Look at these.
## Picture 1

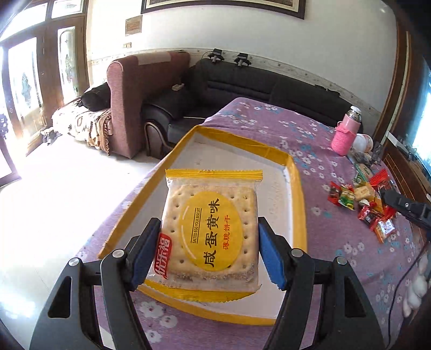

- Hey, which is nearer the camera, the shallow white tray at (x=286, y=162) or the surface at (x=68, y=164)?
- the shallow white tray at (x=286, y=162)
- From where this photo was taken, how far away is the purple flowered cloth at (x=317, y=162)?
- 0.388 m
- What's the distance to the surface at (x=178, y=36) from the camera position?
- 1.389 m
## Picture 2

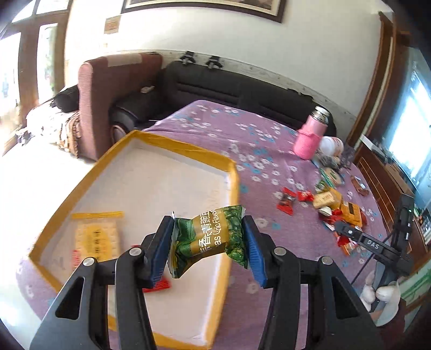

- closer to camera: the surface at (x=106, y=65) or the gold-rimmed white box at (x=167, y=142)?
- the gold-rimmed white box at (x=167, y=142)
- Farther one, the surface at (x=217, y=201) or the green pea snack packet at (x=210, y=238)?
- the surface at (x=217, y=201)
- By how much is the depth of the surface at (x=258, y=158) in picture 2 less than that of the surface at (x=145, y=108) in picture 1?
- 0.800 m
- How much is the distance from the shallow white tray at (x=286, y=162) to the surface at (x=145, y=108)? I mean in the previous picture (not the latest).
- 1.237 m
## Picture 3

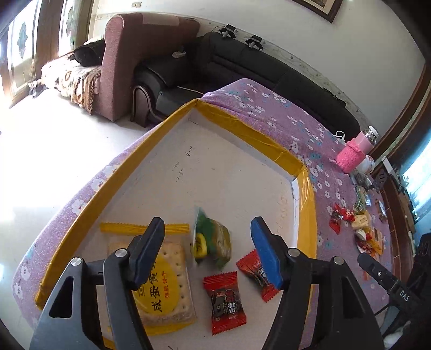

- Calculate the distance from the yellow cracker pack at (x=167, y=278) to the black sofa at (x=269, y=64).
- 1.552 m
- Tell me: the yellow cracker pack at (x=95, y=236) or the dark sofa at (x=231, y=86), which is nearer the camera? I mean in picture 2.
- the yellow cracker pack
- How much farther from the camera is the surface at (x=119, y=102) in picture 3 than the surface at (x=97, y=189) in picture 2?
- 0.860 m
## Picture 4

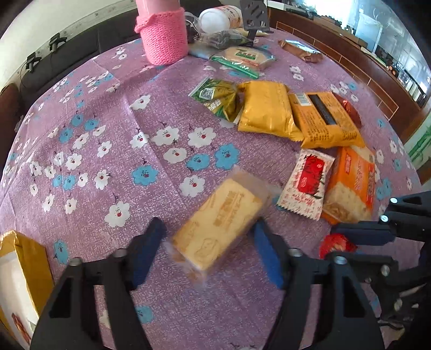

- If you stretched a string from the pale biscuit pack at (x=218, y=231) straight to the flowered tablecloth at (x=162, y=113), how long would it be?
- 0.135 m
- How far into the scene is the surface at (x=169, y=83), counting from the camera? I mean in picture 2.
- 1.390 m
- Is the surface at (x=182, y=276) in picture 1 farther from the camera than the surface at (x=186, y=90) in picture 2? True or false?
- false
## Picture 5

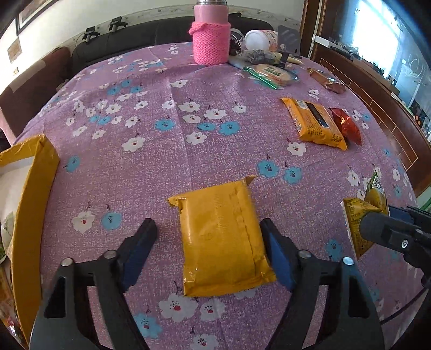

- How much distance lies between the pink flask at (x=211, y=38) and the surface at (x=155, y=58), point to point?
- 0.190 m
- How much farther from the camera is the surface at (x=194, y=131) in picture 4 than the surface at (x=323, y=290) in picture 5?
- 0.072 m
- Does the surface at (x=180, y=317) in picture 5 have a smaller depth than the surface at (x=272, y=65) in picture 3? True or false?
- true
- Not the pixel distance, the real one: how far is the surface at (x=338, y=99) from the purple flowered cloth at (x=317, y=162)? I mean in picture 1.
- 1.423 m
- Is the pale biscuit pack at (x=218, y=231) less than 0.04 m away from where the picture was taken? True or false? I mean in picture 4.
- false
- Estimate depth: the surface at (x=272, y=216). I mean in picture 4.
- 0.122 m
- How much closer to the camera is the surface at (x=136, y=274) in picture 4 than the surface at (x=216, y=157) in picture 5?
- 0.092 m
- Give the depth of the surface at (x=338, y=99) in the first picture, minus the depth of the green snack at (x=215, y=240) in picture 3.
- 0.982 m
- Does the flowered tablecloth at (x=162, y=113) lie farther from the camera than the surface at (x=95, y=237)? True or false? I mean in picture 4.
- true
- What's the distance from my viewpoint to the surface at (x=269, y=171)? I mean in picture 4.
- 0.140 m
